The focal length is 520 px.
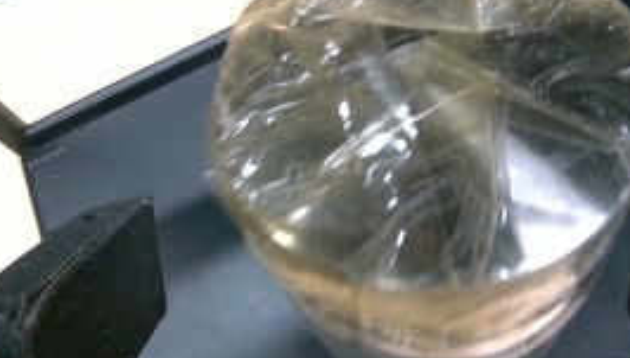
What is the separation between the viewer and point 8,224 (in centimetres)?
22.4

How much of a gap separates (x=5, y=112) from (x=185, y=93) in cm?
7.0

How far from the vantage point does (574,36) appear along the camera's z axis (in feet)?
0.204

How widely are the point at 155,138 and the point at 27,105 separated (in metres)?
0.088

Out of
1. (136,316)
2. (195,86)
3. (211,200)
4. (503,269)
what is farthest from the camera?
(195,86)

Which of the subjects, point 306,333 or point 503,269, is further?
point 306,333

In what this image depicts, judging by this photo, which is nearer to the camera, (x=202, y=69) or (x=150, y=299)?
(x=150, y=299)

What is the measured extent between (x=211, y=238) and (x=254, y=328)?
3.8cm

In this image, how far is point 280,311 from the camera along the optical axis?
167 mm

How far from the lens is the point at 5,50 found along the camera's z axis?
0.287 metres

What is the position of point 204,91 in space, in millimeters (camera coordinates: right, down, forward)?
(-46, -37, 225)

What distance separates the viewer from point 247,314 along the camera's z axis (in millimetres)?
169

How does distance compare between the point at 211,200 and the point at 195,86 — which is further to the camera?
the point at 195,86

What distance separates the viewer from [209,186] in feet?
0.654

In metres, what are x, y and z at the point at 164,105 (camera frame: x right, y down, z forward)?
(-0.063, -0.031, 0.226)

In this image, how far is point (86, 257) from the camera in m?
0.072

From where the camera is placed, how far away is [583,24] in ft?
0.205

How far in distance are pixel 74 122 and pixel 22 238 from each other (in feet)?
0.173

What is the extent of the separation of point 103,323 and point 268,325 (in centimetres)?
9.6

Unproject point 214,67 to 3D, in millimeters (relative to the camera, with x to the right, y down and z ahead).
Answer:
(-43, -48, 231)

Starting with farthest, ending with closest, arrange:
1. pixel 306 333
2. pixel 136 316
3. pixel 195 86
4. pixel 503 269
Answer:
pixel 195 86 → pixel 306 333 → pixel 136 316 → pixel 503 269

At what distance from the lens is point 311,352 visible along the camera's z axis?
0.158m

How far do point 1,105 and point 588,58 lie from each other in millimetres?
224
